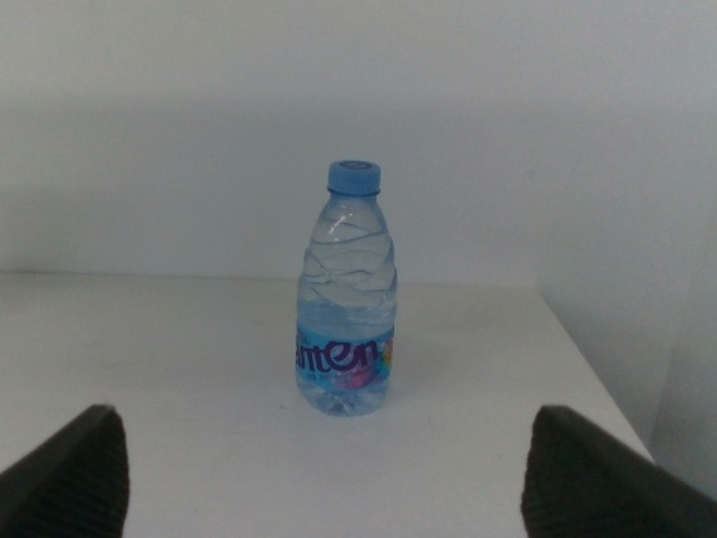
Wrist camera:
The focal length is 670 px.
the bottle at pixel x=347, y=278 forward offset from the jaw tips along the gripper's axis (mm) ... 299
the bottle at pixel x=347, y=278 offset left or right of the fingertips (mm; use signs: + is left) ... -24
